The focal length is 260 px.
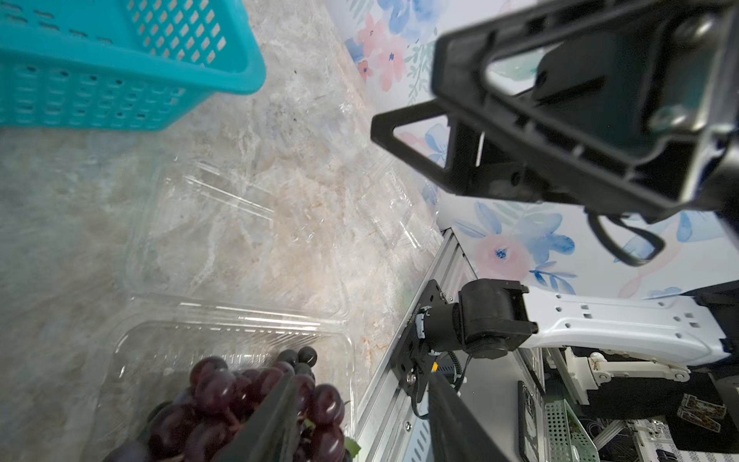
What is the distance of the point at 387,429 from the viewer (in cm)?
30.0

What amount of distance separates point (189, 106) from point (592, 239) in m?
0.682

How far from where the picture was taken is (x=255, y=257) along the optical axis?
0.820ft

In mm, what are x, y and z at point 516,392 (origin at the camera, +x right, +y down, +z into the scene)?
(368, 354, 621)

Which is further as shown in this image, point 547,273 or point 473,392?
point 547,273

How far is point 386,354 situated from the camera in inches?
13.41

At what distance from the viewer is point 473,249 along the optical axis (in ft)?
2.120

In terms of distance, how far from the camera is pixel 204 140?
24.9cm

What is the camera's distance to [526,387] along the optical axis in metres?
0.644

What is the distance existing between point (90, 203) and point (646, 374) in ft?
5.066

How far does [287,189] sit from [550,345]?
37.1 cm

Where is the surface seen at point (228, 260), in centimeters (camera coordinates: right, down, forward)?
(-12.1, 2.1, 23.1)

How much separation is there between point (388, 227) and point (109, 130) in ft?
1.138

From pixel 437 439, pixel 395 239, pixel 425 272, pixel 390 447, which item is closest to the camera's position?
pixel 437 439

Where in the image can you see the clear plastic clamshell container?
(223, 315)

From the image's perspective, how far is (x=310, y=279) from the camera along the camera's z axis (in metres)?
0.289

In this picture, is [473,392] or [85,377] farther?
[473,392]

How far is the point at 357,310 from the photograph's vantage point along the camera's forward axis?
1.071 feet
